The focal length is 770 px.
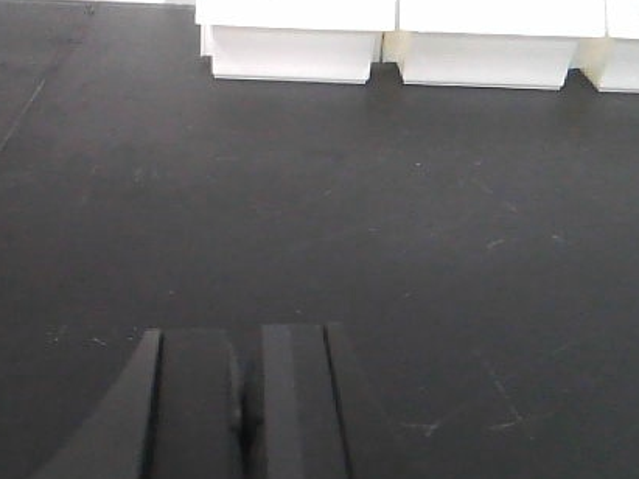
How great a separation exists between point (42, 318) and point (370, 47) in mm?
360

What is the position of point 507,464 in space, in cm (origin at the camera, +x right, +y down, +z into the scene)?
(7.2, 8.7, 31.7)

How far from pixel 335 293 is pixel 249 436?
30.3cm

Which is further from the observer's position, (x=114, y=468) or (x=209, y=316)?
(x=209, y=316)

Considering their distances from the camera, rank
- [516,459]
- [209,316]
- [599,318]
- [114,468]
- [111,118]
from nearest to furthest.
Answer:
[114,468] → [516,459] → [209,316] → [599,318] → [111,118]

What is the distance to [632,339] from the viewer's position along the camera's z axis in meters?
0.39

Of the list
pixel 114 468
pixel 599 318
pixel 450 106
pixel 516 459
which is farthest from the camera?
pixel 450 106

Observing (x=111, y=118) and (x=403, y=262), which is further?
(x=111, y=118)

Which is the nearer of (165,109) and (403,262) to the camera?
(403,262)

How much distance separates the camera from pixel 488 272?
42.2cm

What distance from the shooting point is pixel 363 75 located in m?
0.63

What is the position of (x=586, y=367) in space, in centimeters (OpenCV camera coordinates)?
(12.0, 5.7, 36.8)

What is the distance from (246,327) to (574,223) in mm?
218

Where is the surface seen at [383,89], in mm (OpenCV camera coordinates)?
(52, -121, 622)

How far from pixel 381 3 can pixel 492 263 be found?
25.6 centimetres

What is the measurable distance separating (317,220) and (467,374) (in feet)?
0.44

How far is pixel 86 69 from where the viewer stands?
2.027 feet

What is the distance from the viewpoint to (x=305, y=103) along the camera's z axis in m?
0.59

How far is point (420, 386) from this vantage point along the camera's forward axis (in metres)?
0.35

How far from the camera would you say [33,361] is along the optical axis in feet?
1.09

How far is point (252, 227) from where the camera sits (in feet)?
1.43

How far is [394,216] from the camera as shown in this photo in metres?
0.46

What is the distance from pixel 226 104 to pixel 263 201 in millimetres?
144
